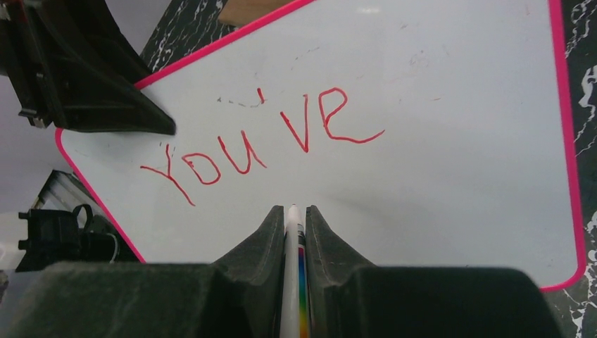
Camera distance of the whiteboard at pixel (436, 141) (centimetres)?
23.8 cm

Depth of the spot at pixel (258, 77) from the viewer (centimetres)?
24.3 cm

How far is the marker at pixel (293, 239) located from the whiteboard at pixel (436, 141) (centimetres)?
16.5 cm

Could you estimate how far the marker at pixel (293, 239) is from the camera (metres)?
0.126 m

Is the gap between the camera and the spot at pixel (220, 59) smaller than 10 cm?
nope

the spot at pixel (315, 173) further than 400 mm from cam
nope

